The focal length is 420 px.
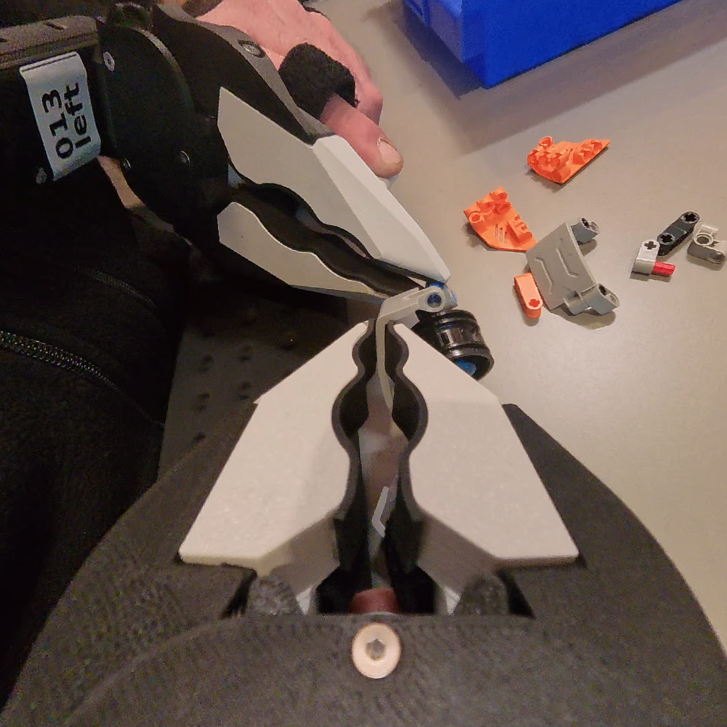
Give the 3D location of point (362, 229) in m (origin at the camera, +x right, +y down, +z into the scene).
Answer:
(0.000, -0.048, 0.148)

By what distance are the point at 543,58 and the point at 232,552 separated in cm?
34.2

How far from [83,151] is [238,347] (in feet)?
0.34

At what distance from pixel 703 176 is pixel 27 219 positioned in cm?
31.1

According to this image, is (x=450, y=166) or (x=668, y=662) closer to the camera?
(x=668, y=662)

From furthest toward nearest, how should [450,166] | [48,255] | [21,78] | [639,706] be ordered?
1. [450,166]
2. [48,255]
3. [21,78]
4. [639,706]

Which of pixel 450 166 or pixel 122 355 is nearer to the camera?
pixel 122 355

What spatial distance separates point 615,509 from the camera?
0.228ft

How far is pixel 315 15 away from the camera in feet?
0.66

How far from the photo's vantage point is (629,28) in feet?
0.88

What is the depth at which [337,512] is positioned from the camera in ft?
0.23

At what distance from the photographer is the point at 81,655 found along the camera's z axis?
5.4 centimetres

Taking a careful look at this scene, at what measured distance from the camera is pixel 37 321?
163mm

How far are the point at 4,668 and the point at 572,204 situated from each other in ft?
1.03

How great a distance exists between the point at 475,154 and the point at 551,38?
93 millimetres

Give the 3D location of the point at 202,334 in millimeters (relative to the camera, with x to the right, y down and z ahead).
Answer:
(-86, -16, 228)

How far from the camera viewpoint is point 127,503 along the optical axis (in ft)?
0.62

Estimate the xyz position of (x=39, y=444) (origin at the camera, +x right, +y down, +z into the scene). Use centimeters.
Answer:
(-11.7, 2.9, 15.6)

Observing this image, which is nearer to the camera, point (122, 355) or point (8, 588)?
point (8, 588)

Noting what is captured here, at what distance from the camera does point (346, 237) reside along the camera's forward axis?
153mm

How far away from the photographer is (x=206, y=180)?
177 millimetres

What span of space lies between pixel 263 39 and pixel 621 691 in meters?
0.22

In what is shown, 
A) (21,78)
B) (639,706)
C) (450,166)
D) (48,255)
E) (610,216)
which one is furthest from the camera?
(450,166)
